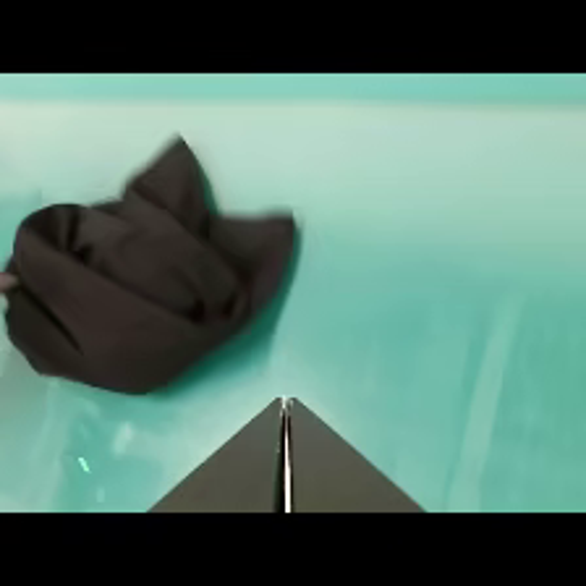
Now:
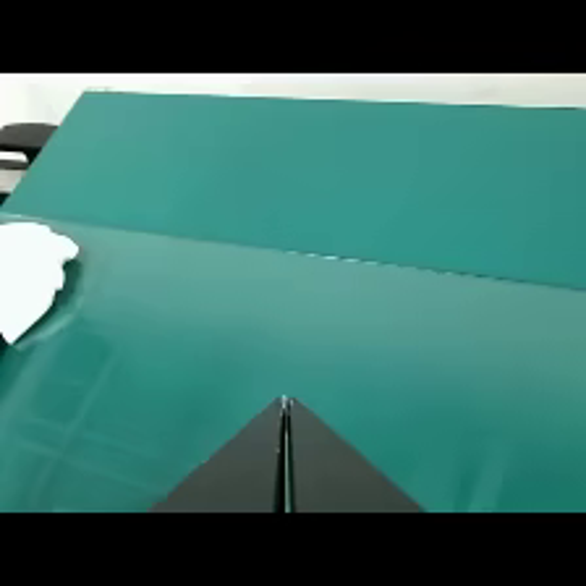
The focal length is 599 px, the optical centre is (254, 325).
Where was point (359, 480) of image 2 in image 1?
on the gripper
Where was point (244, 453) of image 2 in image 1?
on the gripper
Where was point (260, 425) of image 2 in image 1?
on the gripper
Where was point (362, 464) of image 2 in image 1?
on the gripper
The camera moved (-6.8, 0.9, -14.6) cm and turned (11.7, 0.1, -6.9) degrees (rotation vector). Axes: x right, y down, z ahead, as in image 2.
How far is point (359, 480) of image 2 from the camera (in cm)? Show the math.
Same point in image 1: it moves with the camera, so can't triangulate
Depth by eye ≈ 11.4 cm
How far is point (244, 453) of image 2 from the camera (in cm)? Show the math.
Same point in image 1: it moves with the camera, so can't triangulate
Depth by eye ≈ 12.7 cm
